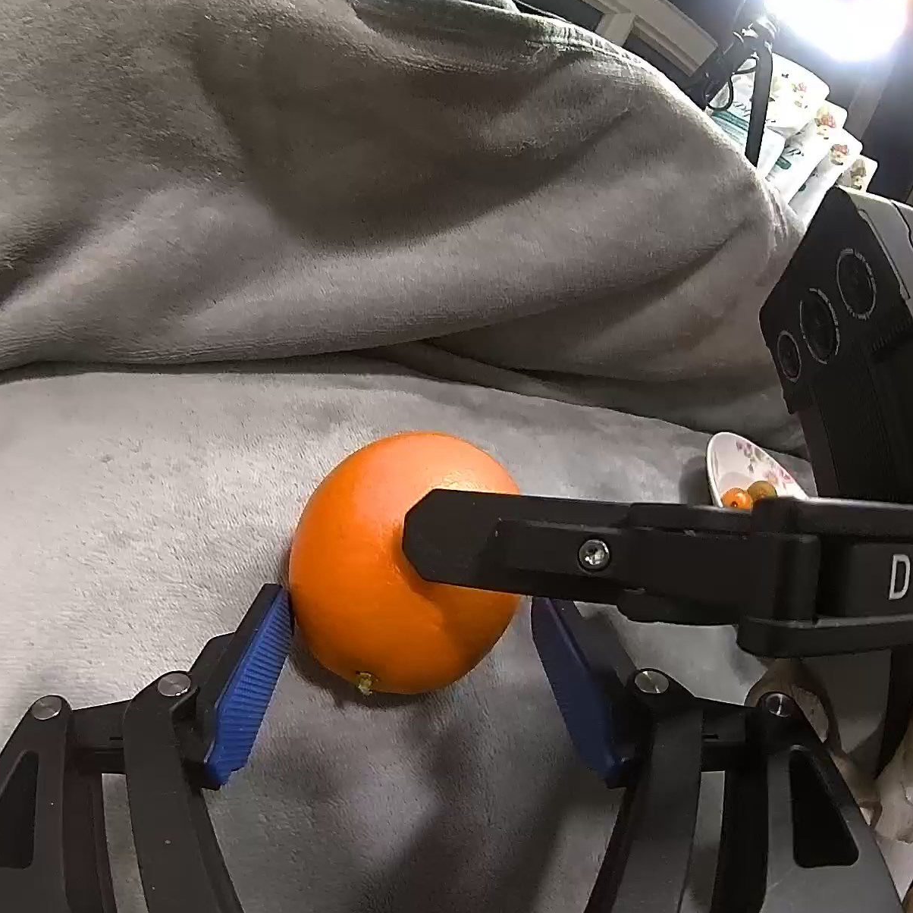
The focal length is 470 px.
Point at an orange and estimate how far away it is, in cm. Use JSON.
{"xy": [386, 629], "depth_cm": 9.7}
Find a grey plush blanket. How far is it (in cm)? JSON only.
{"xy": [230, 174], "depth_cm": 14.8}
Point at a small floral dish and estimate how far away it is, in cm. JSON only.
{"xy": [735, 464], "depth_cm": 27.4}
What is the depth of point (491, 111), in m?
0.137
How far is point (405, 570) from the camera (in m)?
0.099
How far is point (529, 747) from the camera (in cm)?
12.7
